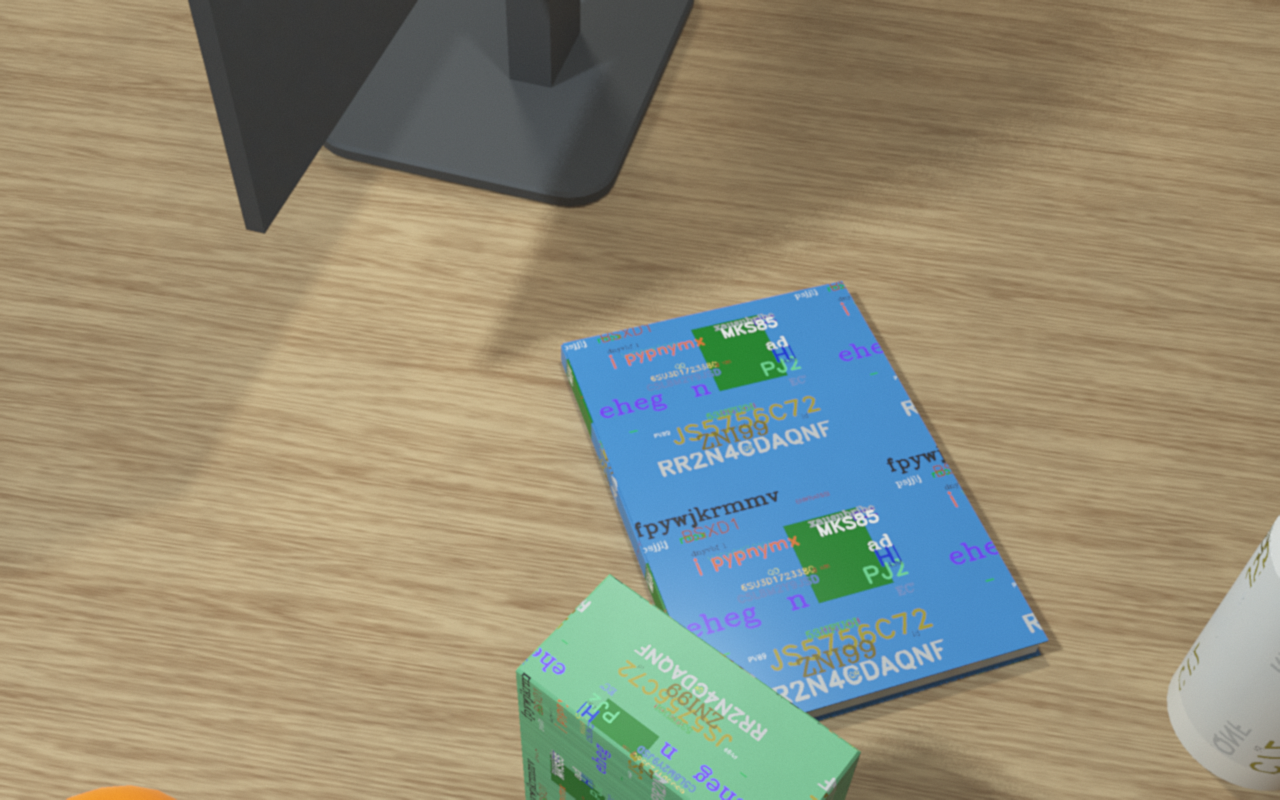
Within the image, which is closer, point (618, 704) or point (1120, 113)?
point (618, 704)

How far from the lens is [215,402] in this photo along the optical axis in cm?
66.5

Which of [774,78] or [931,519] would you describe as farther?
[774,78]

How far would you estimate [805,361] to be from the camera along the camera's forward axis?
67.5cm

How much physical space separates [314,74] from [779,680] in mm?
302

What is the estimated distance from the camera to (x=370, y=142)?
0.769m

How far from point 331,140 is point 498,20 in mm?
138

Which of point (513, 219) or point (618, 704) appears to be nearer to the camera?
point (618, 704)

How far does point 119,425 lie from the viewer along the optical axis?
654mm

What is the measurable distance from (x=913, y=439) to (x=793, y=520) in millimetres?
74

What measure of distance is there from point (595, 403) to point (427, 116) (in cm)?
22.6

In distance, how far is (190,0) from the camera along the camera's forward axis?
469 mm

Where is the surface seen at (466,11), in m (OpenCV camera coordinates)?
(-0.103, -0.231, 0.846)

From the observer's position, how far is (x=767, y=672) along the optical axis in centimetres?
56.9

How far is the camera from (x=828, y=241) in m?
0.745

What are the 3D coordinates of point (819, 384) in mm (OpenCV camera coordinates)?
(84, -7, 666)

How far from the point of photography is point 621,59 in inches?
32.33
